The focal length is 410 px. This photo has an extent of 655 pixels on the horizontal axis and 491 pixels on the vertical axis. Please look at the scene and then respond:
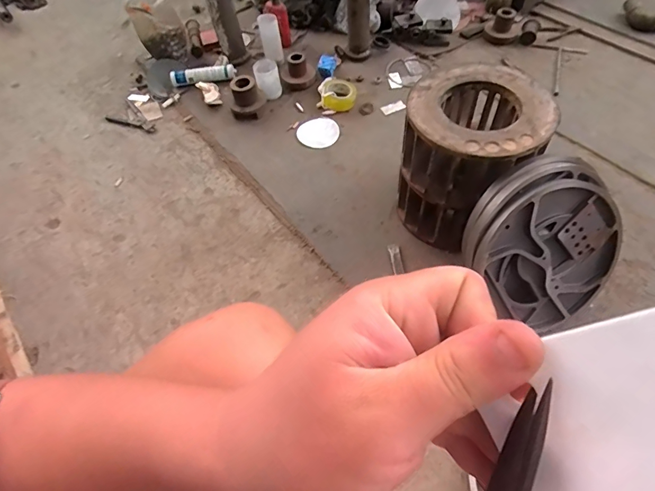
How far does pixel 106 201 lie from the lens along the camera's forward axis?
1198mm

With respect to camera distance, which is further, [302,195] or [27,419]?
[302,195]

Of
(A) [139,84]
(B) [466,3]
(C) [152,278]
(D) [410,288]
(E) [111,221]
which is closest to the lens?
(D) [410,288]

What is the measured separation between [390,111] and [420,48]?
37.0 centimetres

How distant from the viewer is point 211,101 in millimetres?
1363

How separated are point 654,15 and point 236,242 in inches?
67.50

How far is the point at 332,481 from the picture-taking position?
0.141 meters

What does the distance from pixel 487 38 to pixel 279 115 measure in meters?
0.868

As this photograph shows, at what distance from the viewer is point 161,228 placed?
3.726 ft

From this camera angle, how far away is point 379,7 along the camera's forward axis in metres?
1.551

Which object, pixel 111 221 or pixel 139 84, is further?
pixel 139 84

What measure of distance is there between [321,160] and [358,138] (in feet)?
0.463

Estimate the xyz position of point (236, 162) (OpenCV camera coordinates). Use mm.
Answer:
(-277, -253, 1234)

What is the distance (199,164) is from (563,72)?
1283 millimetres

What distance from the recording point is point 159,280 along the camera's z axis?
1.045 meters

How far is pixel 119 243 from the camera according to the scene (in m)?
1.121

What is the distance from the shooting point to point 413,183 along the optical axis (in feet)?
3.082

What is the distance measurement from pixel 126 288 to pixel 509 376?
107.8 centimetres

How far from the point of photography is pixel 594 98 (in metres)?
1.324

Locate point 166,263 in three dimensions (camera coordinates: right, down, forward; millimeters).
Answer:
(-423, 48, 1060)

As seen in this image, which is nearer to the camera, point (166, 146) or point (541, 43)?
point (166, 146)

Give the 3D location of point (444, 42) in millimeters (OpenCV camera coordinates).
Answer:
(433, -752, 1500)

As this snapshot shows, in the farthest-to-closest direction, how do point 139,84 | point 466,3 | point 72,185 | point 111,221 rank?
1. point 466,3
2. point 139,84
3. point 72,185
4. point 111,221
